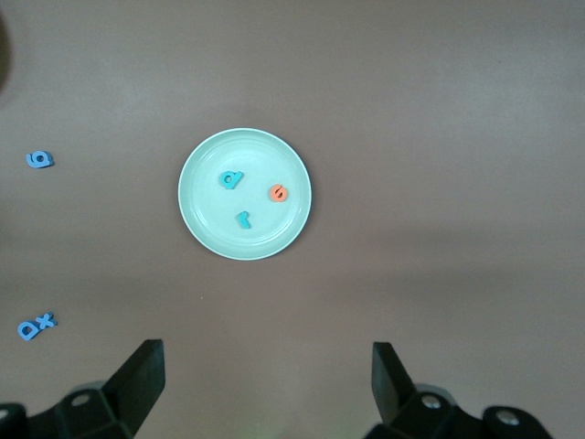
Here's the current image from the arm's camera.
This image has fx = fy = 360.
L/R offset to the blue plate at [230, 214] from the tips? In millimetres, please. For the blue plate at [230, 214]: 85 millimetres to the left.
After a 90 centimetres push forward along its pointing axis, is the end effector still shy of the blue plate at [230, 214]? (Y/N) N
